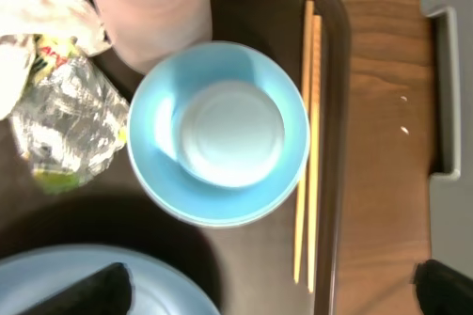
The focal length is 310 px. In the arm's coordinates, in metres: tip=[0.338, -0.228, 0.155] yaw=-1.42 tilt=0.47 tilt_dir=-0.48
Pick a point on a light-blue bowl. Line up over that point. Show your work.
Light-blue bowl: pixel (207, 205)
Spot straight below the gripper: (217, 202)
Gap right in the picture ≈ -0.007 m
Gap up in the picture ≈ -0.002 m
Picture right, in the arm's axes = (cos(yaw), sin(yaw)) = (cos(-1.42), sin(-1.42)) = (0.150, -0.989)
Picture up, in the arm's axes = (-sin(yaw), cos(yaw)) = (0.989, 0.150)
Move = gap right × picture right + gap up × picture up = -0.007 × (0.150, -0.989) + (-0.002) × (0.989, 0.150) = (-0.003, 0.007) m
Goal = tip + move = (0.338, -0.228) + (-0.003, 0.007) = (0.335, -0.221) m
Length of the move = √((-0.003)² + 0.007²) = 0.008 m
Lined up before the move (within 0.02 m)? 0.008 < 0.02, so yes
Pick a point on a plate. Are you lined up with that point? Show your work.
Plate: pixel (173, 313)
Spot straight below the gripper: (217, 202)
Gap right in the picture ≈ -0.032 m
Gap up in the picture ≈ -0.095 m
Picture right, in the arm's axes = (cos(yaw), sin(yaw)) = (cos(-1.42), sin(-1.42)) = (0.150, -0.989)
Picture up, in the arm's axes = (-sin(yaw), cos(yaw)) = (0.989, 0.150)
Move = gap right × picture right + gap up × picture up = -0.032 × (0.150, -0.989) + (-0.095) × (0.989, 0.150) = (-0.099, 0.017) m
Goal = tip + move = (0.338, -0.228) + (-0.099, 0.017) = (0.239, -0.211) m
Length of the move = √((-0.099)² + 0.017²) = 0.100 m
Lined up (within 0.02 m)? 0.100 ≥ 0.02, so no
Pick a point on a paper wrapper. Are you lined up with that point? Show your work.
Paper wrapper: pixel (71, 109)
Spot straight below the gripper: (217, 202)
Gap right in the picture ≈ -0.096 m
Gap up in the picture ≈ 0.064 m
Picture right, in the arm's axes = (cos(yaw), sin(yaw)) = (cos(-1.42), sin(-1.42)) = (0.150, -0.989)
Picture up, in the arm's axes = (-sin(yaw), cos(yaw)) = (0.989, 0.150)
Move = gap right × picture right + gap up × picture up = -0.096 × (0.150, -0.989) + 0.064 × (0.989, 0.150) = (0.049, 0.105) m
Goal = tip + move = (0.338, -0.228) + (0.049, 0.105) = (0.387, -0.123) m
Length of the move = √(0.049² + 0.105²) = 0.116 m
Lined up (within 0.02 m)? 0.116 ≥ 0.02, so no
